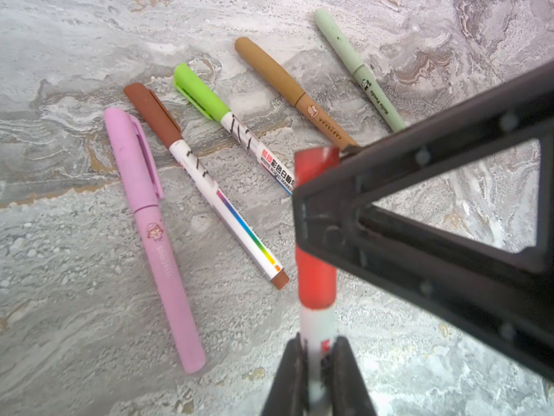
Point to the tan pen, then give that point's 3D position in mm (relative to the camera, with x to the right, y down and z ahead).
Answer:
[295,95], at (14, -74, 206)

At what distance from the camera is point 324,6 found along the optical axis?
0.820ft

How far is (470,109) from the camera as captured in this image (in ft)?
0.152

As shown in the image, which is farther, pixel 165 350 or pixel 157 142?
pixel 157 142

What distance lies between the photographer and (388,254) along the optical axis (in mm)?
62

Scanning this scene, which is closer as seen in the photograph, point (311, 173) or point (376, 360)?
point (311, 173)

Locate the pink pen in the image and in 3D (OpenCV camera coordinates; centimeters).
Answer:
(155,238), at (-6.1, 1.4, 16.6)

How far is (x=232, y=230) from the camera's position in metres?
0.178

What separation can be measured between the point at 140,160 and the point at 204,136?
40 mm

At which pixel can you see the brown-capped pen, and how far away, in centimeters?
(206,185), 17.9 centimeters

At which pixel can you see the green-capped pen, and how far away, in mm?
(238, 130), 192 mm

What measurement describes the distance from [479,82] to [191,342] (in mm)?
325

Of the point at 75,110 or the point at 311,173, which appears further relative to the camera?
the point at 75,110

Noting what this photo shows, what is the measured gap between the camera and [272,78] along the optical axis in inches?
8.18

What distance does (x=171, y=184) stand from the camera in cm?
18.6

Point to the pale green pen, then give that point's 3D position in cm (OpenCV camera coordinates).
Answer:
[358,66], at (6.5, -10.6, 22.5)

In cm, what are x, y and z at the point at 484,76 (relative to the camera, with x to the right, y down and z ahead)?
(21.5, -12.8, 27.4)

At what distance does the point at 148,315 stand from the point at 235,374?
0.053 m

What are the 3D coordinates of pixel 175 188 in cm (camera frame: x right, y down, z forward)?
(-5.8, -1.2, 18.6)

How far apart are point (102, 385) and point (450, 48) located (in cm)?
36.2

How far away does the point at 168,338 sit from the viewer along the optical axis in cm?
16.7

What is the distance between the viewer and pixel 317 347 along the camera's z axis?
0.084 metres
